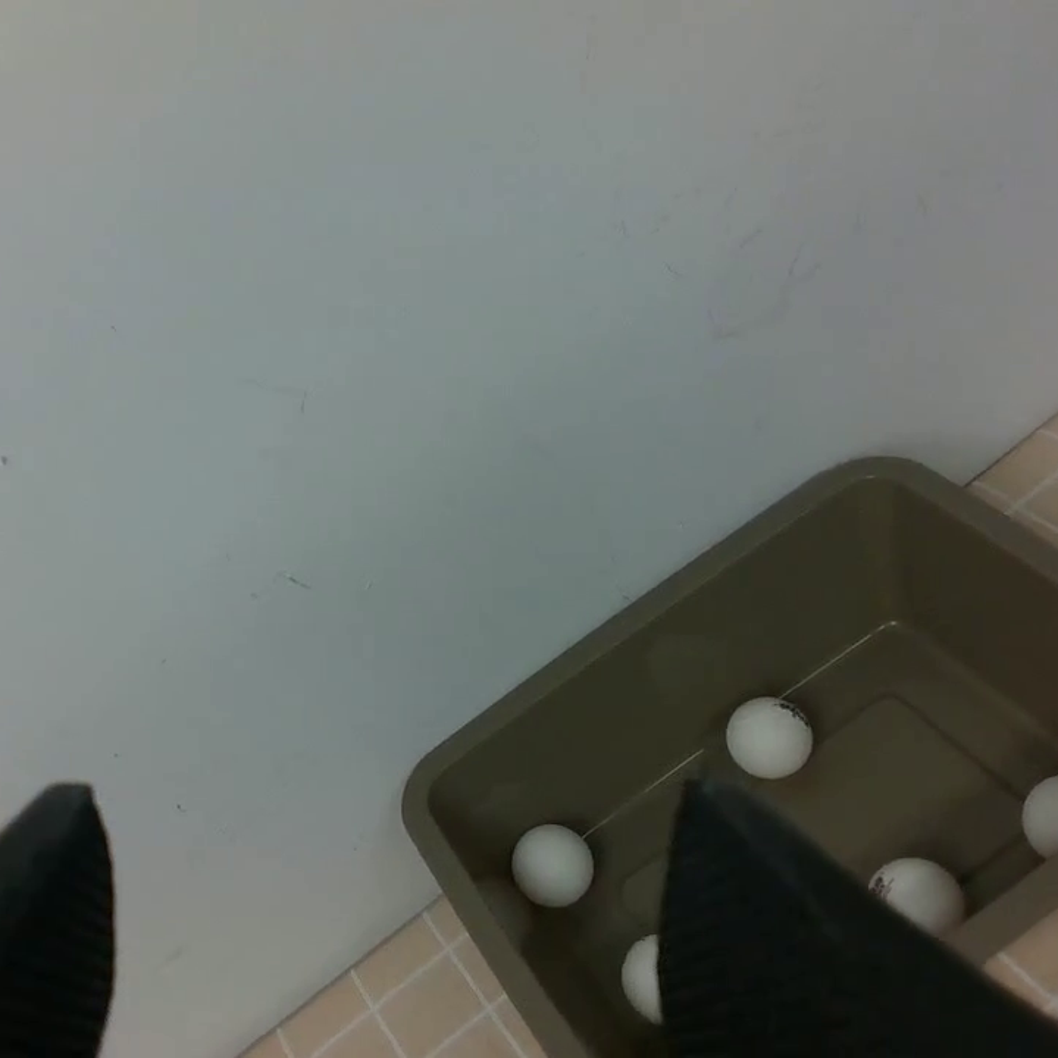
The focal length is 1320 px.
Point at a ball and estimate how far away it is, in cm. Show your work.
Position in the image: (766, 732)
Edge pixels: (738, 707), (798, 767)
Size in pixels = sqrt((798 - 738)^2 + (767 - 707)^2) = 85 px
Physical size: about 4.0 cm
Distance = focal length * physical size / size in pixels = 1320 * 4.0 / 85 = 62.1 cm
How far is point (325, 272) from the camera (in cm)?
49.3
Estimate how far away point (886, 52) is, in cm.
56.4
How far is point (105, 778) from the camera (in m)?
0.565
